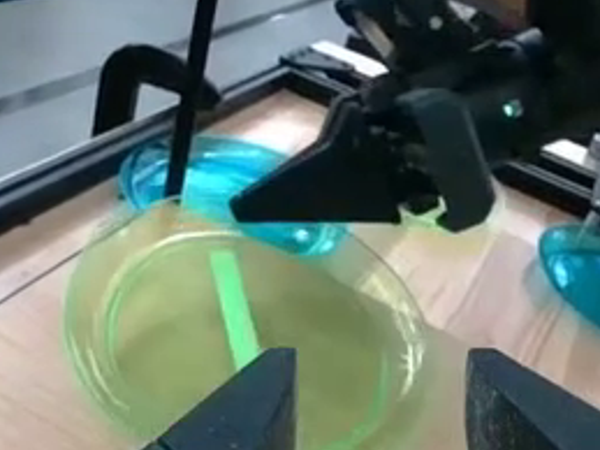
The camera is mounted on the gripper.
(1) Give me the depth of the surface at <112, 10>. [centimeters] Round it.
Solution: 329
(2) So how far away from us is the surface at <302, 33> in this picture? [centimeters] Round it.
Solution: 356
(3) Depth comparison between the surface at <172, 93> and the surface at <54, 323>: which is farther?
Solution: surface at <172, 93>
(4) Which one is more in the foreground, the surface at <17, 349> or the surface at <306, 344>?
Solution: surface at <17, 349>
